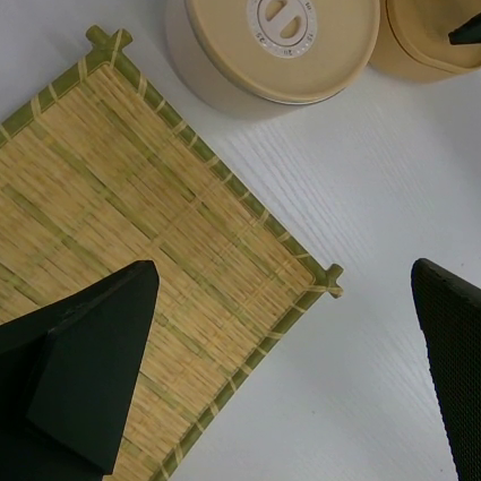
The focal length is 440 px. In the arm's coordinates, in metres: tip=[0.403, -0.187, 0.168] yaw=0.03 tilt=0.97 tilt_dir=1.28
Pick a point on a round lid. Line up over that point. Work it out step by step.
Round lid: pixel (285, 13)
Where the gripper would land: (189, 251)
Offset right in the picture ≈ 0.038 m
Offset up in the picture ≈ 0.132 m
Picture right, in the arm's axes = (cos(yaw), sin(yaw)) = (cos(0.03), sin(0.03)) = (1.000, 0.030)
Picture up, in the arm's axes = (-sin(yaw), cos(yaw)) = (-0.030, 1.000)
Move = offset right × picture right + offset up × picture up = 0.038 × (1.000, 0.030) + 0.132 × (-0.030, 1.000) = (0.034, 0.133) m
New position = tip + move = (0.403, -0.187) + (0.034, 0.133) = (0.437, -0.054) m
Length of the move = √(0.034² + 0.133²) = 0.137 m
Lined up before moving (within 0.02 m)? 0.137 ≥ 0.02, so no
